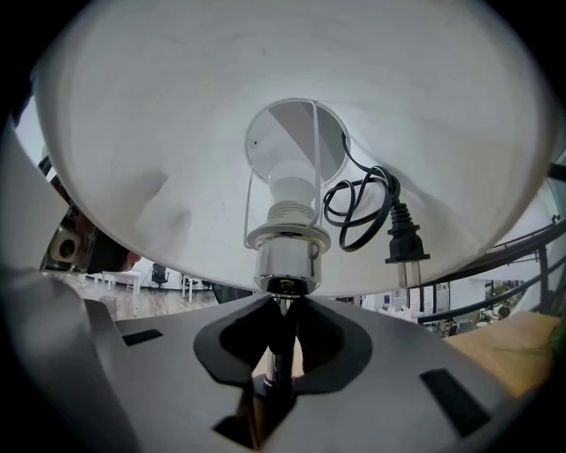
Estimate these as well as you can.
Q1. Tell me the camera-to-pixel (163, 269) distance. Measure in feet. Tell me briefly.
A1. It's 13.2 ft away.

